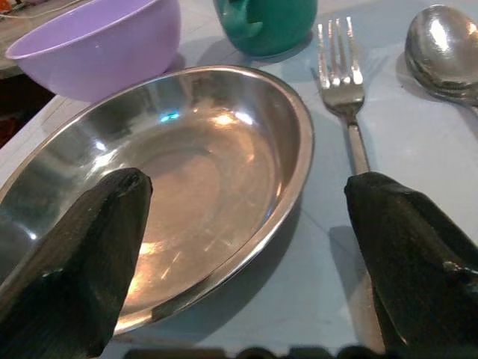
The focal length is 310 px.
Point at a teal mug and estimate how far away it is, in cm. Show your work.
Pixel: (263, 28)
Opposite edges: (223, 28), (310, 28)
Apparent size = 310 − 223 = 87 px
Real size ≈ 6.2 cm
Depth = focal length × real size / apparent size = 310 × 6.2 / 87 = 22.1 cm
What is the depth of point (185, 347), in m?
0.11
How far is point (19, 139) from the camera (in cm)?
30.4
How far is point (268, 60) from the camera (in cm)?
24.3
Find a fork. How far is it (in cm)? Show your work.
Pixel: (340, 81)
Opposite edges: (322, 100), (364, 93)
Apparent size = √((364 − 322)² + (100 − 93)²) = 43 px
Real size ≈ 2.3 cm
Depth = focal length × real size / apparent size = 310 × 2.3 / 43 = 16.6 cm
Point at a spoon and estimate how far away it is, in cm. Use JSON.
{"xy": [442, 37], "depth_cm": 16.2}
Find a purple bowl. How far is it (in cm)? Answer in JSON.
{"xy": [105, 46], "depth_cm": 20.0}
